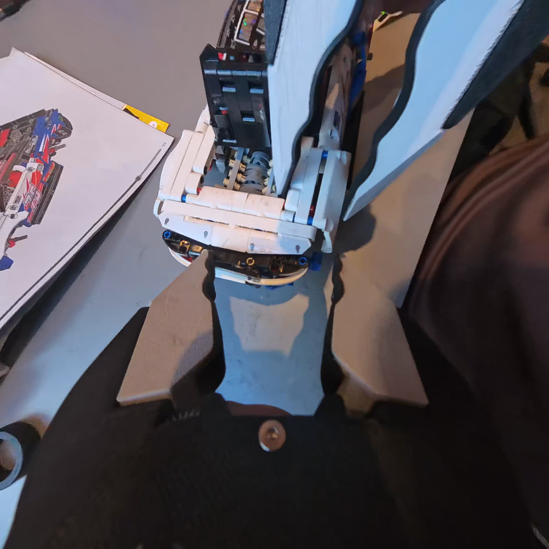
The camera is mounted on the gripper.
Next, the distance between pixel x=525, y=203 and pixel x=4, y=350.
1: 435 millimeters
2: 816 millimeters
3: 1531 millimeters
4: 2872 millimeters
1
At what distance from the camera does pixel x=111, y=295 appear?
1: 65 millimeters
2: 206 millimeters
3: 116 millimeters
2
Tell me the distance between the camera and pixel x=537, y=531.
1: 250 millimeters
2: 130 millimeters
2
Pixel x=525, y=203 is how far from the camera?
1: 98 millimeters
2: 168 millimeters
3: 57 millimeters
4: 290 millimeters
2
So how far away from us is pixel x=146, y=43 in this picture?
1: 117 millimeters
2: 244 millimeters
3: 56 millimeters
2
Calculate the distance from pixel x=537, y=531 to pixel x=111, y=295.
1: 329 millimeters
2: 220 millimeters
1
Distance from pixel x=65, y=107 to pixel x=1, y=510?
1: 358 millimeters
2: 176 millimeters
1
